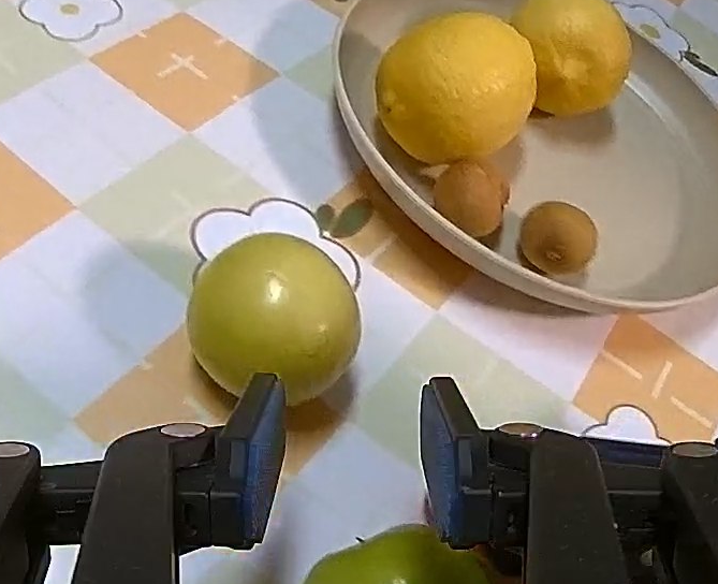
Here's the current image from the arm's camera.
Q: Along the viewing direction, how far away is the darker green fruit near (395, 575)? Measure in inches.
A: 6.5
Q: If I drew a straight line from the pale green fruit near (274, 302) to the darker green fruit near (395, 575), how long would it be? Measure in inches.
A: 3.0
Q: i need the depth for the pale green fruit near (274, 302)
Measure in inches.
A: 8.1
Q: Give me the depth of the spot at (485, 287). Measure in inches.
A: 11.3
